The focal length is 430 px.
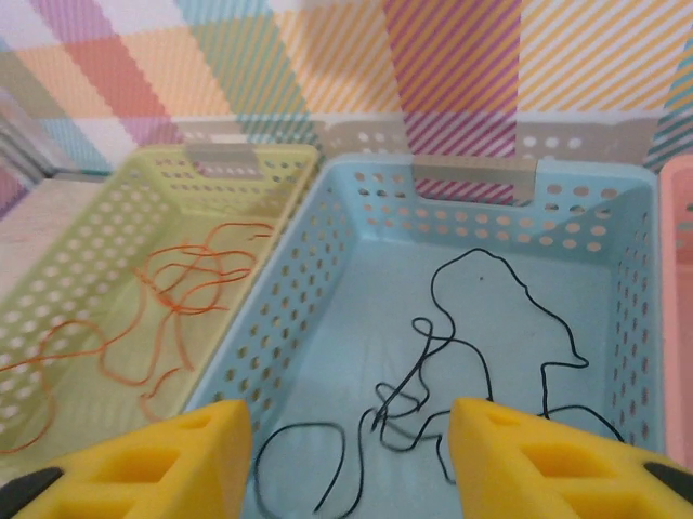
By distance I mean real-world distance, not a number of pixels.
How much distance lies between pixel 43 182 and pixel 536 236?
2.168 ft

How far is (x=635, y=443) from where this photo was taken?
0.597ft

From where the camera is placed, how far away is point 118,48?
1.325 ft

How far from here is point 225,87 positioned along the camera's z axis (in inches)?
15.49

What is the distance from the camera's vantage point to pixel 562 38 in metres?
0.260

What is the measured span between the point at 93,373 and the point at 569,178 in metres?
0.393

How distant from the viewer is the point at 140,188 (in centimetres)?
42.0

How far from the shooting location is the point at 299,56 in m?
0.339

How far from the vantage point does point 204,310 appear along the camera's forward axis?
36.8 centimetres

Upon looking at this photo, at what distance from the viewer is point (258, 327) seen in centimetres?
26.3

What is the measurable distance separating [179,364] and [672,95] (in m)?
0.393

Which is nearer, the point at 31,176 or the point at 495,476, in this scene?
the point at 495,476

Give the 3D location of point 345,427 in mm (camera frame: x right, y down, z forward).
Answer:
(3, 108, 275)

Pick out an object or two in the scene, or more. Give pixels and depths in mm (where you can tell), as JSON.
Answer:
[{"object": "pale-blue perforated plastic basket", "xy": [317, 279], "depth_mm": 318}, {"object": "orange cable", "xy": [184, 271]}, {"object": "tangled black cable", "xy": [415, 401]}, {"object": "yellow-green basket", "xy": [64, 291], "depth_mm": 366}]

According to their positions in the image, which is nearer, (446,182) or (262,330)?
(262,330)

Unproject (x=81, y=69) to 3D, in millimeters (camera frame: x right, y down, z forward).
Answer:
(-278, -205, 451)

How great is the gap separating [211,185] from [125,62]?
151 mm

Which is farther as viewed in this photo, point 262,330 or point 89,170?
point 89,170
